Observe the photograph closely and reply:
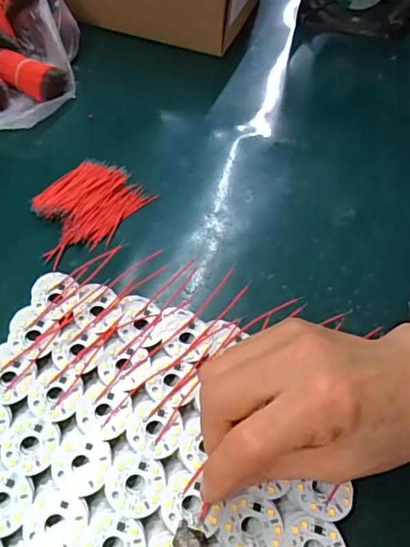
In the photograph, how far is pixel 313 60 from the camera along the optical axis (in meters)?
0.603

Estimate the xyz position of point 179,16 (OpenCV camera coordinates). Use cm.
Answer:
(-2.9, -27.5, 53.8)

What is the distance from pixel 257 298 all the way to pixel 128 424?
0.131 meters

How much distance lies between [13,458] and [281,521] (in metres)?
0.143

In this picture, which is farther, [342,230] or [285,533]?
[342,230]

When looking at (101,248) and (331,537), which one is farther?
(101,248)

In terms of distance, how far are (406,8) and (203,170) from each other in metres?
0.323

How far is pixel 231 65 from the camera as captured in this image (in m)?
0.564

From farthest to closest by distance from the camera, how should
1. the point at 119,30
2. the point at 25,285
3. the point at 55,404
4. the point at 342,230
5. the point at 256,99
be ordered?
1. the point at 119,30
2. the point at 256,99
3. the point at 342,230
4. the point at 25,285
5. the point at 55,404

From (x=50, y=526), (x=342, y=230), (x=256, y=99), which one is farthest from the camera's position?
(x=256, y=99)

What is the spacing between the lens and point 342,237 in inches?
16.57

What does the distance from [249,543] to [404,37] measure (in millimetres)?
564

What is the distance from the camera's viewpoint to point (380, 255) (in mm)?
411

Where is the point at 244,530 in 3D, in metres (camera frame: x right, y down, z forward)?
(0.018, 0.127, 0.270)

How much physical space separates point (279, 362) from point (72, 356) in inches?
5.41

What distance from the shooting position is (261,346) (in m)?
0.260

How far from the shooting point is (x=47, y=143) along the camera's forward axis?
466mm

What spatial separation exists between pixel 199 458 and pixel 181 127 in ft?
1.020

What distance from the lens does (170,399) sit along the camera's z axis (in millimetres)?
307

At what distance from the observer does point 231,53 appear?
569mm

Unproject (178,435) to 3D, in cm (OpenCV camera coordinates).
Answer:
(-1.6, 8.9, 29.5)

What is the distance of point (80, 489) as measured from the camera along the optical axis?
0.273 m

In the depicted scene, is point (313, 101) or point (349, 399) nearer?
point (349, 399)
